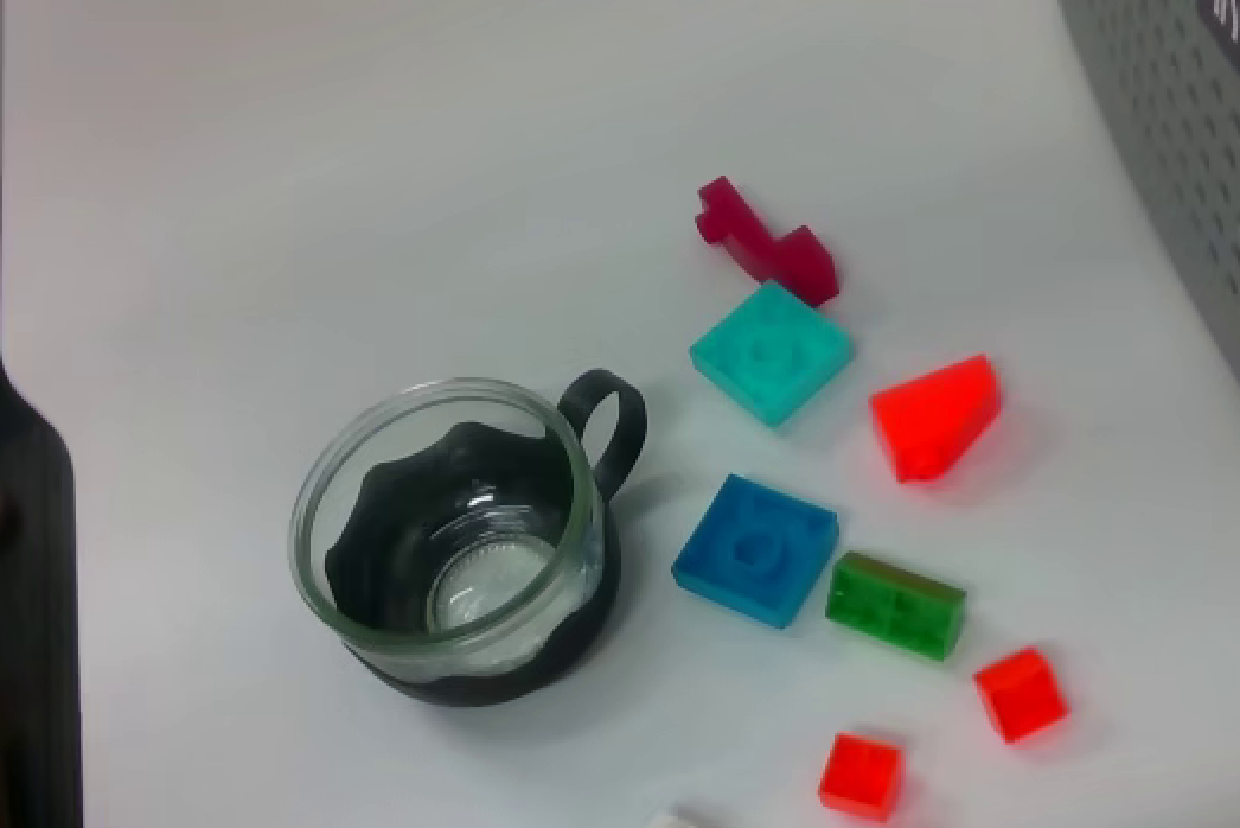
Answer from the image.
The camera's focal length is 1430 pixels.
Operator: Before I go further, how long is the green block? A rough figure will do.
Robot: Approx. 3 cm
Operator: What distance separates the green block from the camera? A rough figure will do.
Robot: Approx. 34 cm
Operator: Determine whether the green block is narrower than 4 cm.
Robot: Yes
